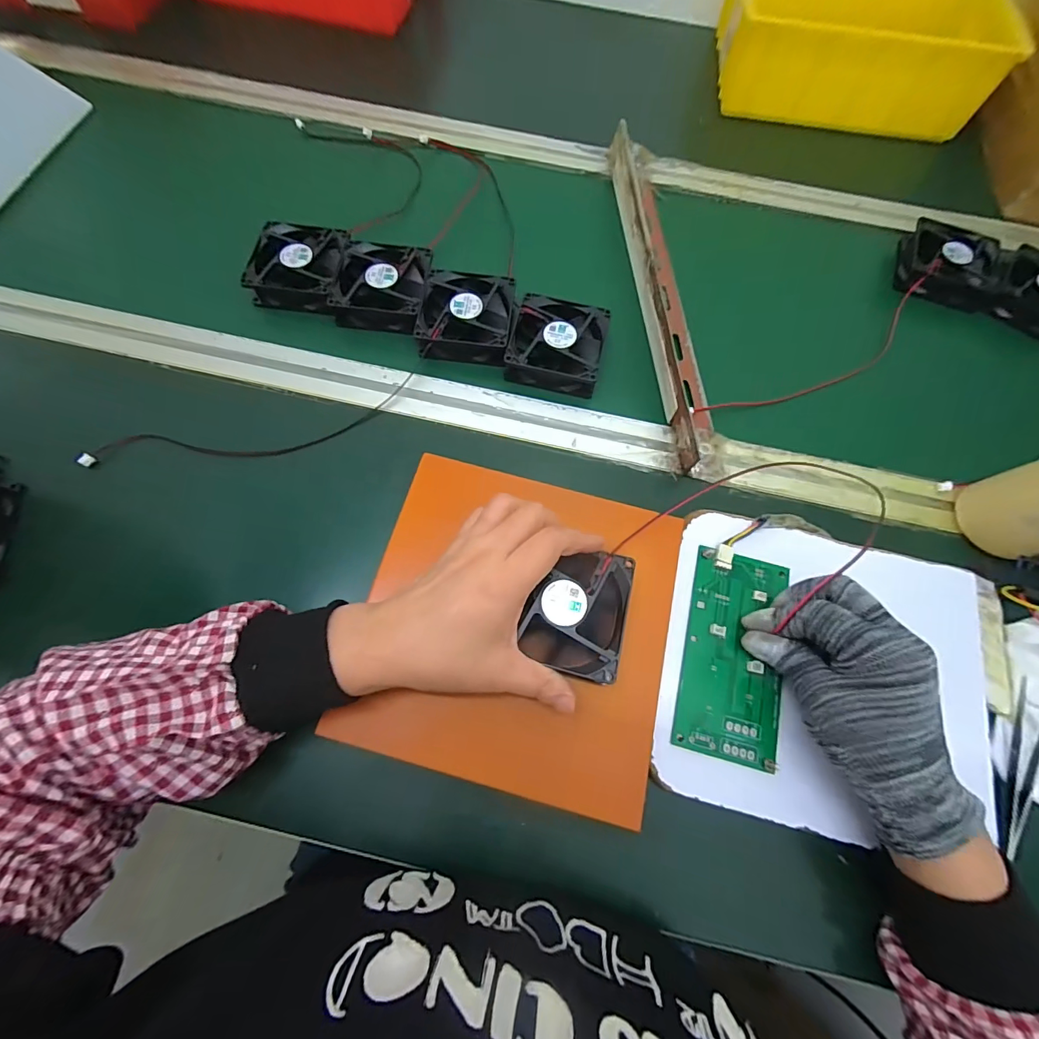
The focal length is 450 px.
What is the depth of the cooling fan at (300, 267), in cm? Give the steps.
Opposite edges: (246, 263), (337, 276)
Physical span ~ 8.4 cm
Span in the image = sqrt((337 - 246)**2 + (276 - 263)**2) = 92 px
Depth = focal length * physical span / span in the image = 450 * 8.4 / 92 = 41.1 cm
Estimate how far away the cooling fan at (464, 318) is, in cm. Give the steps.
Opposite edges: (416, 319), (512, 319)
Physical span ~ 8.6 cm
Span in the image = 512 - 416 = 96 px
Depth = focal length * physical span / span in the image = 450 * 8.6 / 96 = 40.3 cm
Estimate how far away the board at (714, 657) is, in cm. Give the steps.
Opposite edges: (750, 558), (719, 759)
Physical span ~ 13.6 cm
Span in the image = sqrt((750 - 719)**2 + (759 - 558)**2) = 203 px
Depth = focal length * physical span / span in the image = 450 * 13.6 / 203 = 30.1 cm
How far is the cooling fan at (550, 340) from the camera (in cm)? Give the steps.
Opposite edges: (510, 335), (602, 355)
Physical span ~ 8.3 cm
Span in the image = sqrt((602 - 510)**2 + (355 - 335)**2) = 94 px
Depth = focal length * physical span / span in the image = 450 * 8.3 / 94 = 39.7 cm
